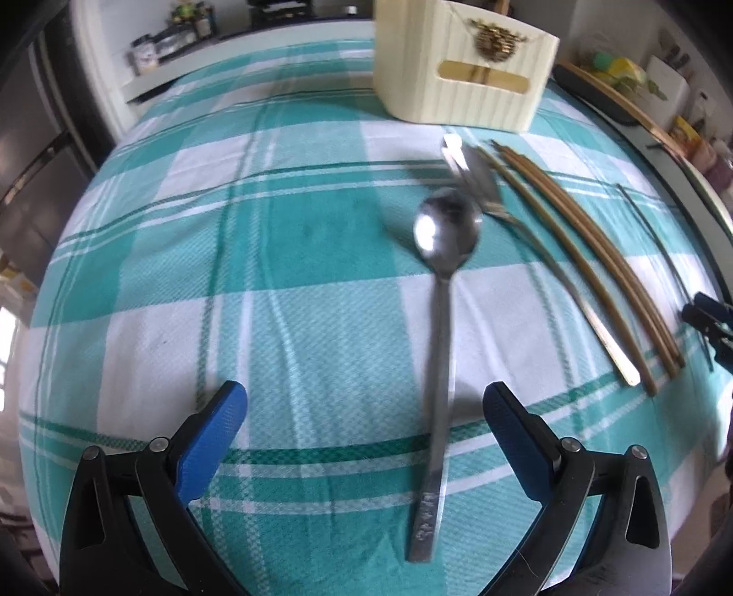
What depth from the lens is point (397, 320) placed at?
0.128 m

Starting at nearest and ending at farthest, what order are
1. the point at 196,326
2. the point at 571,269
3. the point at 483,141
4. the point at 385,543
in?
the point at 385,543 < the point at 196,326 < the point at 571,269 < the point at 483,141

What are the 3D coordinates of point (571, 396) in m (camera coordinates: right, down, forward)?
(0.103, 0.046, 0.108)

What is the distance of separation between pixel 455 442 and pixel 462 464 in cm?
1.0

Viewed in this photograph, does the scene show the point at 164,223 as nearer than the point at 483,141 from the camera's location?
Yes

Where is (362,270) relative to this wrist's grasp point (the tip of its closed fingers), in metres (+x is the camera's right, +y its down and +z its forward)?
(-0.001, -0.051, 0.010)

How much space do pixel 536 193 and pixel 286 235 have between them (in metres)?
0.185

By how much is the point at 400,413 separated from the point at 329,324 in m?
0.050

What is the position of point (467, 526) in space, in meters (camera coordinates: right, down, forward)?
(0.042, 0.091, 0.084)

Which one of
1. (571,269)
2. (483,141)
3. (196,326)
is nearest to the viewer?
(196,326)

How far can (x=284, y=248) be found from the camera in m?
0.146

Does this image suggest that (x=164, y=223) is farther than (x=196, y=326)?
Yes

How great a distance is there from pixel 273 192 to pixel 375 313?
0.107 metres

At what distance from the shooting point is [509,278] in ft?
0.456

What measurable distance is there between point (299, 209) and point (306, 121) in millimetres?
123

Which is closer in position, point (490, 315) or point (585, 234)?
point (490, 315)

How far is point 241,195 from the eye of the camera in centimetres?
16.7

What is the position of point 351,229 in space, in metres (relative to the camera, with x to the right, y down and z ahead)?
(-0.007, -0.041, 0.153)

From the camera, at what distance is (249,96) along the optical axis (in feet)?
0.854

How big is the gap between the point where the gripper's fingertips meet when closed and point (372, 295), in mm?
39

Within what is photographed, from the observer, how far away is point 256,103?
246 millimetres

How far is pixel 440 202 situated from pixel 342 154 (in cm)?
9.6

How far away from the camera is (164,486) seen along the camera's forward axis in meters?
0.047

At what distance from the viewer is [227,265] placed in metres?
0.140

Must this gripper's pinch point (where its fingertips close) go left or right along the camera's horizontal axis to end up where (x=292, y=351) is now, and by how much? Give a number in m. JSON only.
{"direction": "left", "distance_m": 0.031}

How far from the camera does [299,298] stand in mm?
132

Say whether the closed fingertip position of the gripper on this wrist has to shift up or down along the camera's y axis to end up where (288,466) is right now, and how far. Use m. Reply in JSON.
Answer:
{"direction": "down", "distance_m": 0.030}
